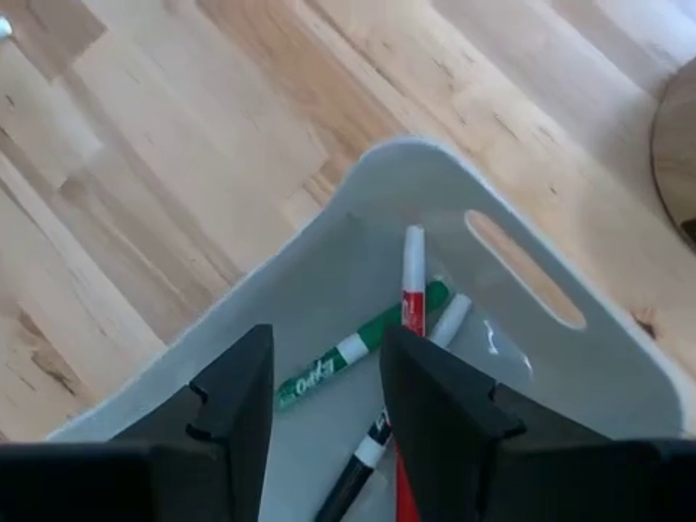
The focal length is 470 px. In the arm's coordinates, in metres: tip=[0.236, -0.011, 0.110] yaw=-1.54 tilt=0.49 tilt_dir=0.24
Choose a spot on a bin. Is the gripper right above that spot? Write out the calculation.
Bin: pixel (512, 361)
Going straight down, the gripper lands at: (337, 329)
Offset right in the picture ≈ 0.083 m
Offset up in the picture ≈ -0.015 m
Picture right, in the arm's axes = (cos(yaw), sin(yaw)) = (cos(-1.54), sin(-1.54)) = (0.031, -1.000)
Picture up, in the arm's axes = (-sin(yaw), cos(yaw)) = (1.000, 0.031)
Move = offset right × picture right + offset up × picture up = 0.083 × (0.031, -1.000) + (-0.015) × (1.000, 0.031) = (-0.012, -0.083) m
New position = tip + move = (0.236, -0.011) + (-0.012, -0.083) = (0.224, -0.094) m
Distance to move = √((-0.012)² + (-0.083)²) = 0.084 m
Lined up (within 0.02 m)? 0.084 ≥ 0.02, so no
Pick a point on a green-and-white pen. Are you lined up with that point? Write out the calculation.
Green-and-white pen: pixel (360, 351)
Going straight down, the gripper lands at: (337, 329)
Offset right in the picture ≈ 0.011 m
Offset up in the picture ≈ -0.010 m
Picture right, in the arm's axes = (cos(yaw), sin(yaw)) = (cos(-1.54), sin(-1.54)) = (0.031, -1.000)
Picture up, in the arm's axes = (-sin(yaw), cos(yaw)) = (1.000, 0.031)
Move = offset right × picture right + offset up × picture up = 0.011 × (0.031, -1.000) + (-0.010) × (1.000, 0.031) = (-0.010, -0.011) m
New position = tip + move = (0.236, -0.011) + (-0.010, -0.011) = (0.226, -0.022) m
Distance to move = √((-0.010)² + (-0.011)²) = 0.015 m
Lined up (within 0.02 m)? 0.015 < 0.02, so yes
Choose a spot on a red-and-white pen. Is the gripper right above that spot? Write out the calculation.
Red-and-white pen: pixel (413, 283)
Going straight down, the gripper lands at: (337, 329)
Offset right in the picture ≈ 0.036 m
Offset up in the picture ≈ 0.021 m
Picture right, in the arm's axes = (cos(yaw), sin(yaw)) = (cos(-1.54), sin(-1.54)) = (0.031, -1.000)
Picture up, in the arm's axes = (-sin(yaw), cos(yaw)) = (1.000, 0.031)
Move = offset right × picture right + offset up × picture up = 0.036 × (0.031, -1.000) + 0.021 × (1.000, 0.031) = (0.022, -0.035) m
New position = tip + move = (0.236, -0.011) + (0.022, -0.035) = (0.258, -0.046) m
Distance to move = √(0.022² + (-0.035)²) = 0.041 m
Lined up (within 0.02 m)? 0.041 ≥ 0.02, so no
